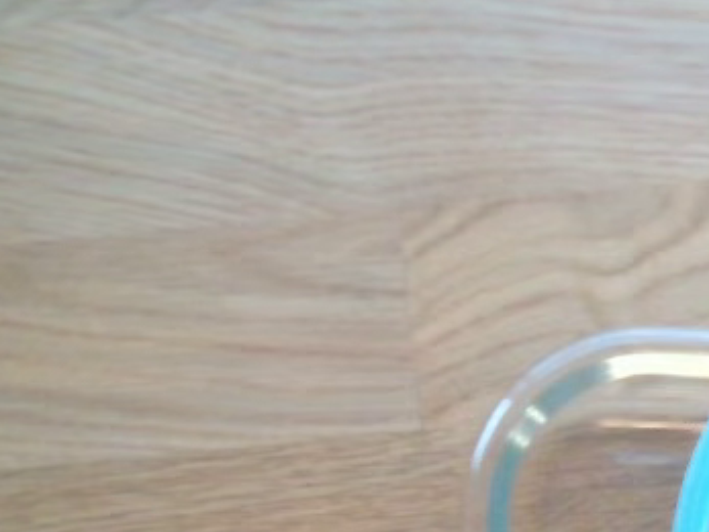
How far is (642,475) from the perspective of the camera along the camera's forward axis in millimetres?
272

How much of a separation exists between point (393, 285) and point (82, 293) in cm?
7.0

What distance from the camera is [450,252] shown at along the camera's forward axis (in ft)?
0.913

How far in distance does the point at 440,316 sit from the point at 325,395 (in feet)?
0.103

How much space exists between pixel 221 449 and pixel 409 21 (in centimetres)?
10.7

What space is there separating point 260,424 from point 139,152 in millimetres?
68

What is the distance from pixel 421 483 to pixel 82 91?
4.66 inches

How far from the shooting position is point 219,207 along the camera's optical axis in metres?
0.281

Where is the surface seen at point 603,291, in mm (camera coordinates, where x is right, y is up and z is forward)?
(57, -6, 277)

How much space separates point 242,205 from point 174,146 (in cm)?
2.1

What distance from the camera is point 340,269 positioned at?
0.279 m

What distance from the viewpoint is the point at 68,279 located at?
280 mm

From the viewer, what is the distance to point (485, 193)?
27.9 cm

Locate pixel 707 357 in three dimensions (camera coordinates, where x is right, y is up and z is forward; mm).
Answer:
(79, -20, 274)

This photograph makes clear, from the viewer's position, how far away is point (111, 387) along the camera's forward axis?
0.910 feet

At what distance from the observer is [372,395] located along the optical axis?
276mm

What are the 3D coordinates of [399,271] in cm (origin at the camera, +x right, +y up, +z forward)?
(1.0, -0.1, 27.8)

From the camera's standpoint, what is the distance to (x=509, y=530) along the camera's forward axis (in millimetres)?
272
